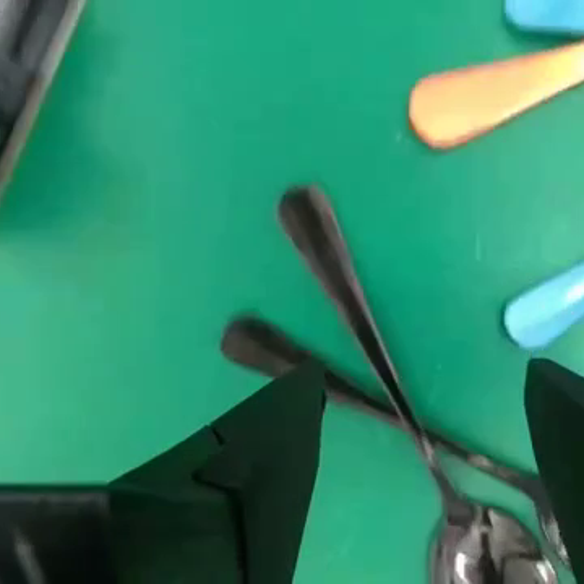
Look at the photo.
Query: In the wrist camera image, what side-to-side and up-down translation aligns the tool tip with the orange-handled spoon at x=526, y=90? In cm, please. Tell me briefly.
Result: That's 3.9 cm to the right and 5.8 cm up.
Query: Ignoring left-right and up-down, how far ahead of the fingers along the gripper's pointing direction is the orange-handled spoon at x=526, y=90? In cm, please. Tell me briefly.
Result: Approximately 8.6 cm.
